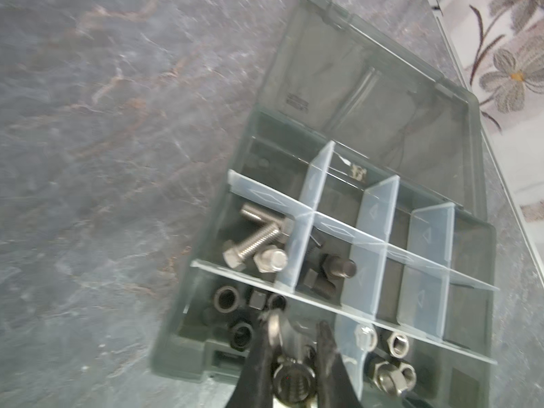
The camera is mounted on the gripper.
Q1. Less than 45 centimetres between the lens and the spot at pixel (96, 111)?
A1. Yep

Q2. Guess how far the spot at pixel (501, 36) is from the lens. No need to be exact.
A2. 34 centimetres from the camera.

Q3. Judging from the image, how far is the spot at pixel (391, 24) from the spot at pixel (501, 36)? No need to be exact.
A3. I get 21 centimetres.

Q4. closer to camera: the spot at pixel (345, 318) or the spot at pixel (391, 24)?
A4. Going with the spot at pixel (345, 318).

